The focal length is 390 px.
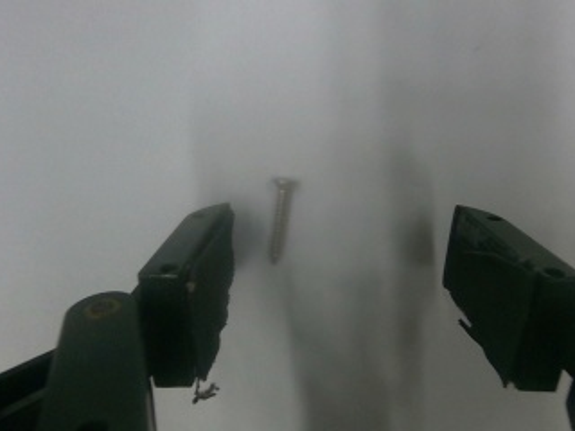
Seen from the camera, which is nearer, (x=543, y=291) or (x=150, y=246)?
(x=543, y=291)

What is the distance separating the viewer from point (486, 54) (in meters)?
0.106

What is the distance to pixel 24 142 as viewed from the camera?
0.111 metres

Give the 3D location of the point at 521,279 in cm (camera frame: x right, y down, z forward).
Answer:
(4.0, 1.1, 6.5)

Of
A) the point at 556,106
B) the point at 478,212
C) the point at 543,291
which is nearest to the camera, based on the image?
the point at 543,291

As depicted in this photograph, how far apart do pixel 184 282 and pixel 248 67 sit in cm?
6.6

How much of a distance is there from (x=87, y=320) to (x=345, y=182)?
0.074m

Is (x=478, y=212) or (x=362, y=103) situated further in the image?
(x=362, y=103)

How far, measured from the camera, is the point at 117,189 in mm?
112

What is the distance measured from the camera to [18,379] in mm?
62

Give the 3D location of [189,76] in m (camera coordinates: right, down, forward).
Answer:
(-0.027, -0.038, 0.108)

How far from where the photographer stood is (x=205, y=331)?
75 millimetres

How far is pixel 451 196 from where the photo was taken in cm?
11.1

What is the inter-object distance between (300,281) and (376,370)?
0.120 ft

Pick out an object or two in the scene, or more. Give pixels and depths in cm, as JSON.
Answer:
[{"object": "small metal screw", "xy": [281, 219], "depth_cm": 11.2}]

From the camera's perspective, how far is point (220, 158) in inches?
4.36

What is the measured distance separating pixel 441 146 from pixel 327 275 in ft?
0.162

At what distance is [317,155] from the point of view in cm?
11.0
